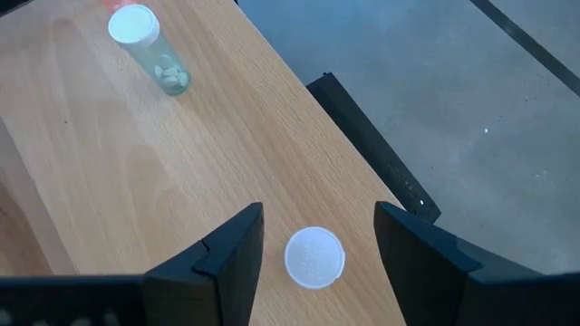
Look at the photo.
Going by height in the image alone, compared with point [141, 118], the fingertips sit lower.
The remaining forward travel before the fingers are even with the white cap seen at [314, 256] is 0.010 m.
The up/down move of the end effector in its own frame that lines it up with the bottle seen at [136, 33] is 0.067 m up.
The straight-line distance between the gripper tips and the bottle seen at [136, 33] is 0.144 m.
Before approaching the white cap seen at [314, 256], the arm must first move 0.002 m to the left and 0.028 m down.
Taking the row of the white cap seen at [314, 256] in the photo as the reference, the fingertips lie above it.
